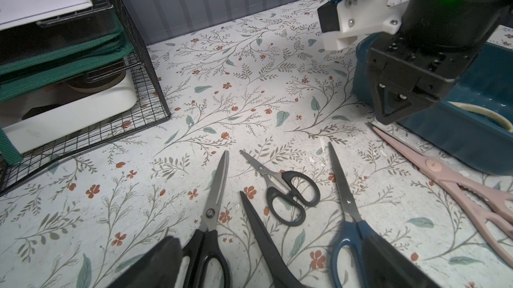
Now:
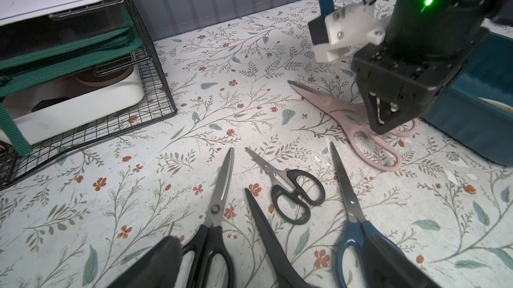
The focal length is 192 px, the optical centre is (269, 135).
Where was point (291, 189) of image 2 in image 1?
[286, 191]
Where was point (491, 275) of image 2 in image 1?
[484, 270]
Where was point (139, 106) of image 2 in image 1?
[133, 111]
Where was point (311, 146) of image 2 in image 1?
[306, 147]
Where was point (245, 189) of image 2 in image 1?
[240, 192]
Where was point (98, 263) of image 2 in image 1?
[91, 272]
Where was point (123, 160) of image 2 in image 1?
[116, 166]
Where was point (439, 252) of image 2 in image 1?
[434, 249]
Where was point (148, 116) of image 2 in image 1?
[141, 121]
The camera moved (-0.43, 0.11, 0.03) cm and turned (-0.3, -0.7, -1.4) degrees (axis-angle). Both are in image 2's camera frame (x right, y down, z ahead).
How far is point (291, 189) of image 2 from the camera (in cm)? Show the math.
In image 1: (286, 191)
Lens distortion: small
Corrected for the turn = (286, 191) rotated by (0.3, 0.7, 1.4) degrees = (287, 190)
Disparity in x = 287 - 291 = -4 px, too small to triangulate
Depth: about 22.6 cm
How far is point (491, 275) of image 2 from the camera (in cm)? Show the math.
In image 1: (484, 270)
Lens distortion: small, but non-square pixels can throw off triangulation
Depth: about 17.0 cm
